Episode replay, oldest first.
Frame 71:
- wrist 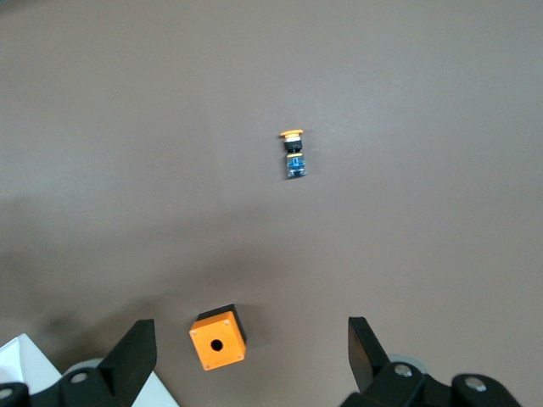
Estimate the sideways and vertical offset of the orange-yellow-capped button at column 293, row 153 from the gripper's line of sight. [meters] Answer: right 0.047; up 0.101
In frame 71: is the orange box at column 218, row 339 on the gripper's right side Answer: No
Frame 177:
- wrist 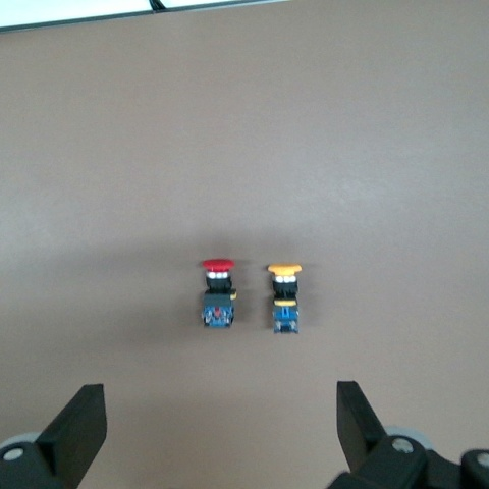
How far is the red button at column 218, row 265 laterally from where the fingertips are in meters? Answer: left 0.019
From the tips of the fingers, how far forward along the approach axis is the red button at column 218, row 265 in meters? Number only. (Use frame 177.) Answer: 0.298
